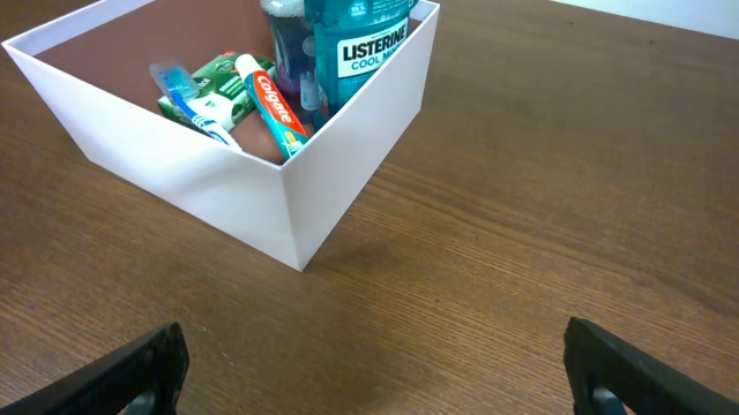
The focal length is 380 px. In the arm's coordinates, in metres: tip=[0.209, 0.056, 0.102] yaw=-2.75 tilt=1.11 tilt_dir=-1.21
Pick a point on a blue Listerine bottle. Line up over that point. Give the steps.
Blue Listerine bottle: at (364, 42)
Going straight down, the gripper lands: below the image
Offset right in the image ~ -0.001 m
Offset up in the image ~ 0.178 m
Image right, in the arm's axes = (cos(yaw), sin(yaw)) = (cos(-2.75), sin(-2.75)) = (-0.924, -0.382)
Image up, in the arm's axes = (-sin(yaw), cos(yaw)) = (0.382, -0.924)
Move = offset right * image right + offset up * image up = -0.001 * (-0.924, -0.382) + 0.178 * (0.382, -0.924) = (0.069, -0.164) m
Goal = tip + move = (0.209, 0.056) + (0.069, -0.164) = (0.278, -0.108) m
Length of the move = sqrt(0.069**2 + (-0.164)**2) = 0.178 m
Lined up already (within 0.02 m)? 0.178 >= 0.02, so no
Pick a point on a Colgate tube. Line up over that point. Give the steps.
Colgate tube: at (275, 106)
Going straight down, the gripper lands: below the image
Offset right in the image ~ -0.064 m
Offset up in the image ~ 0.199 m
Image right, in the arm's axes = (cos(yaw), sin(yaw)) = (cos(-2.75), sin(-2.75)) = (-0.924, -0.382)
Image up, in the arm's axes = (-sin(yaw), cos(yaw)) = (0.382, -0.924)
Move = offset right * image right + offset up * image up = -0.064 * (-0.924, -0.382) + 0.199 * (0.382, -0.924) = (0.135, -0.159) m
Goal = tip + move = (0.209, 0.056) + (0.135, -0.159) = (0.344, -0.103) m
Length of the move = sqrt(0.135**2 + (-0.159)**2) = 0.209 m
Lined up already (within 0.02 m)? 0.209 >= 0.02, so no
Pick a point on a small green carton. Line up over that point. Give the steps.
Small green carton: at (225, 85)
Going straight down, the gripper lands: below the image
Offset right in the image ~ -0.109 m
Offset up in the image ~ 0.231 m
Image right, in the arm's axes = (cos(yaw), sin(yaw)) = (cos(-2.75), sin(-2.75)) = (-0.924, -0.382)
Image up, in the arm's axes = (-sin(yaw), cos(yaw)) = (0.382, -0.924)
Move = offset right * image right + offset up * image up = -0.109 * (-0.924, -0.382) + 0.231 * (0.382, -0.924) = (0.189, -0.172) m
Goal = tip + move = (0.209, 0.056) + (0.189, -0.172) = (0.398, -0.116) m
Length of the move = sqrt(0.189**2 + (-0.172)**2) = 0.256 m
Lined up already (within 0.02 m)? 0.256 >= 0.02, so no
